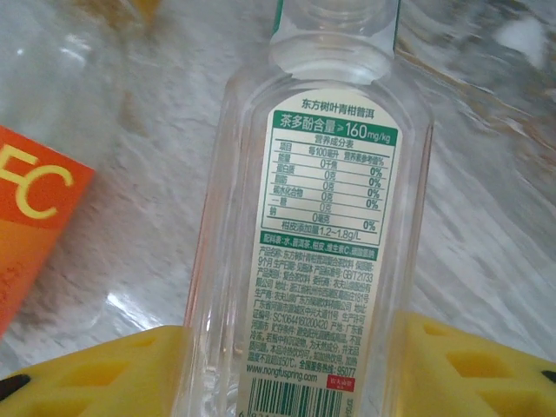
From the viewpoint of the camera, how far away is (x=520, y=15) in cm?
14.0

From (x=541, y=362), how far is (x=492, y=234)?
0.080 metres

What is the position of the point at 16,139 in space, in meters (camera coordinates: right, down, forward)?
(-0.072, -0.019, 0.092)

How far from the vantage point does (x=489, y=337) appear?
13.3cm

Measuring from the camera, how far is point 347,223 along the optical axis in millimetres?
75

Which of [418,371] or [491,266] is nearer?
[418,371]

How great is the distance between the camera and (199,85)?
0.141 meters

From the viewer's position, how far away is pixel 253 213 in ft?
0.251

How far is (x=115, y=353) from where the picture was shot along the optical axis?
0.238ft

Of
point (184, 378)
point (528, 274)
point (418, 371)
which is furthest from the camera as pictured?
point (528, 274)

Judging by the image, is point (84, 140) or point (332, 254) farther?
point (84, 140)

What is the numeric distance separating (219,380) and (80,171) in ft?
0.261

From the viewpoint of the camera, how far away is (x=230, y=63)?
0.141 m

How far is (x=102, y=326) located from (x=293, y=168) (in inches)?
4.36

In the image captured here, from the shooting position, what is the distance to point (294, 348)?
7.4 cm

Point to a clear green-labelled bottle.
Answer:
[317,217]

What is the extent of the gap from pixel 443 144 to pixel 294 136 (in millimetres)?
89

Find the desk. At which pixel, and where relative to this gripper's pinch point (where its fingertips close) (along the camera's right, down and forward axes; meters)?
[495,226], offset (0.086, -0.028, 0.042)

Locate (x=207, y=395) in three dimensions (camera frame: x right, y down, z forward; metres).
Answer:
(-0.017, 0.044, 0.078)
